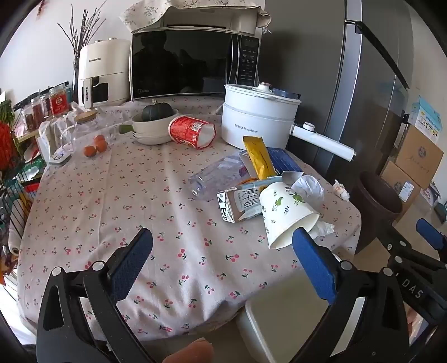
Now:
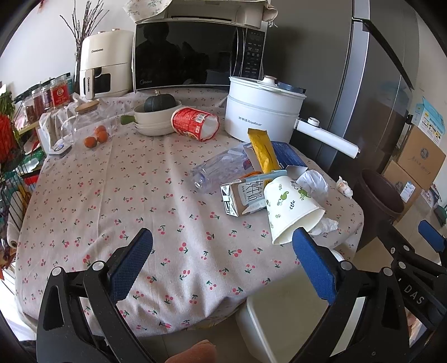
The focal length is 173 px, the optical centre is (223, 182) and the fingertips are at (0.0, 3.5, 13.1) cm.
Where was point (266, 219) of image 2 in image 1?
[262, 224]
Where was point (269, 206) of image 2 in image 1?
[265, 212]
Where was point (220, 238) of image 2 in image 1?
[217, 243]
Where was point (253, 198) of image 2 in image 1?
[249, 204]
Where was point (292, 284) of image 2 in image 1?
[290, 287]
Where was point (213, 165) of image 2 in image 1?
[210, 173]
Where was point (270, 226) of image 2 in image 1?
[266, 231]
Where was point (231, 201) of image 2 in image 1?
[227, 208]
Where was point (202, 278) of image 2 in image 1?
[201, 282]
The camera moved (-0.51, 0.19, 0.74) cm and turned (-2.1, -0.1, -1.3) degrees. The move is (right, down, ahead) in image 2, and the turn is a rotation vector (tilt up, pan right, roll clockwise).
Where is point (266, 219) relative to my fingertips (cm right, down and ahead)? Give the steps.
In image 1: (262, 224)
Lens distortion: small
Corrected for the turn = (262, 224) rotated by (2.1, 0.1, 1.3) degrees = (261, 218)
Shift in x = 261 - 266 = -5 px, too small to triangulate
Depth ≈ 27.3 cm
Right of the camera ≈ 7.1 cm
Down from the camera ≈ 6.1 cm
Offset = (right, down, depth) - fingertips = (7.1, 6.1, 27.3) - (0.0, 3.5, 13.1) = (7.1, 2.6, 14.2) cm
If I closed now, would that point be between the fingertips? no
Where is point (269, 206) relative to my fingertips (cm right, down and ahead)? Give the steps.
In image 1: (265, 212)
Lens distortion: small
Corrected for the turn = (265, 212) rotated by (2.1, 0.1, 1.3) degrees = (264, 206)
Shift in x = 264 - 269 = -5 px, too small to triangulate
Depth ≈ 24.3 cm
Right of the camera ≈ 6.7 cm
Down from the camera ≈ 3.4 cm
Offset = (right, down, depth) - fingertips = (6.7, 3.4, 24.3) - (0.0, 3.5, 13.1) = (6.7, -0.1, 11.2) cm
If I closed now, would that point be between the fingertips? no
